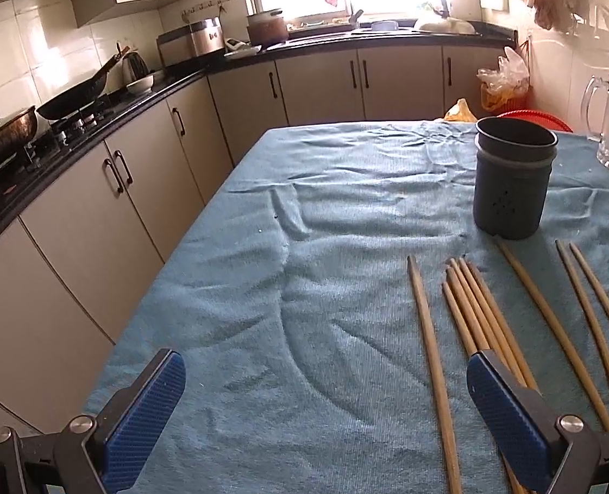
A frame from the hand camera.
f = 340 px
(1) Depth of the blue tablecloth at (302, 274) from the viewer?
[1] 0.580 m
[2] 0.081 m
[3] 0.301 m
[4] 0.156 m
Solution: 3
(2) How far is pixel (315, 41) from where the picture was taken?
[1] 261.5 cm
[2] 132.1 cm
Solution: 2
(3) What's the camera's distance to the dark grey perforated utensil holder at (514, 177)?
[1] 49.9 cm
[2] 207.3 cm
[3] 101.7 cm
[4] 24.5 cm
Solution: 4
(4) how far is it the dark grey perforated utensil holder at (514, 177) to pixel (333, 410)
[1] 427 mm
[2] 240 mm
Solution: 2
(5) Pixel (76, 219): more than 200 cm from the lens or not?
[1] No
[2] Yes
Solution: 1
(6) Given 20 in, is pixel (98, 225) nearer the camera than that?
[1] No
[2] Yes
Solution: 1
